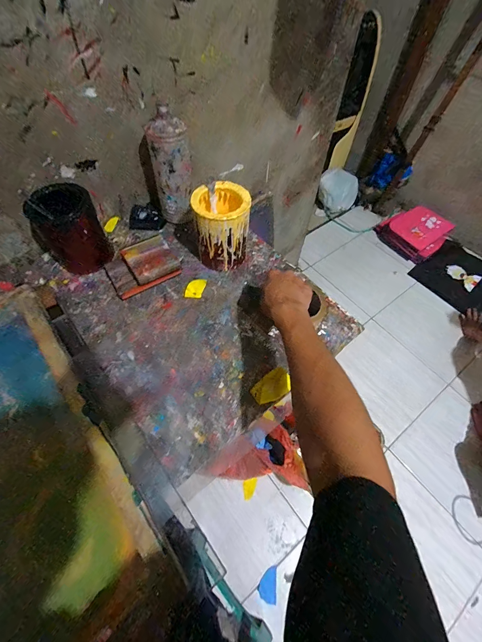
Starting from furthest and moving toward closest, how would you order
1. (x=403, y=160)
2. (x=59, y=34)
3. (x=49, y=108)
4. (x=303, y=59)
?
1. (x=403, y=160)
2. (x=303, y=59)
3. (x=49, y=108)
4. (x=59, y=34)

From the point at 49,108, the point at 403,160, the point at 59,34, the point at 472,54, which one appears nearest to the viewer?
the point at 59,34

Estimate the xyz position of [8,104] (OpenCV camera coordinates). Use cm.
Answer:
(-35.7, -33.3, 44.2)

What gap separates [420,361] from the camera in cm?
118.3

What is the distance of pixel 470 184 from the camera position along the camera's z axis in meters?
1.315

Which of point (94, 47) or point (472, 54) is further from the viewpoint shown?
point (472, 54)

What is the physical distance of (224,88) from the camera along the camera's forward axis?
2.051 feet

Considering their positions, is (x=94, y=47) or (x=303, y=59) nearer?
(x=94, y=47)

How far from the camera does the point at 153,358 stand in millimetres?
508

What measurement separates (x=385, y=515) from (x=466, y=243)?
1.635m

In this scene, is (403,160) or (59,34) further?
(403,160)

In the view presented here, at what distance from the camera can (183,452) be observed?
0.429m

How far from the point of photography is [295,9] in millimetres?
595

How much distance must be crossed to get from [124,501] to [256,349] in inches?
11.53

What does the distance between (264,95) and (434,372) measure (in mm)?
1138

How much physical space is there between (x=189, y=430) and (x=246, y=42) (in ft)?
2.490

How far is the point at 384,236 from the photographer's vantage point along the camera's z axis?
4.887 ft

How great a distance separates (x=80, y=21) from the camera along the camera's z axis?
1.410 feet

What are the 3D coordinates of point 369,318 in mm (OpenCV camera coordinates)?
(569, -10, 1273)

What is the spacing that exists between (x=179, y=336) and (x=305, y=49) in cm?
72.0

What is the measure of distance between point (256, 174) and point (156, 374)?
2.175 ft

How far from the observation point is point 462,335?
4.064 feet

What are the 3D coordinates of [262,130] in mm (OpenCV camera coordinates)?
(56, -500, 753)
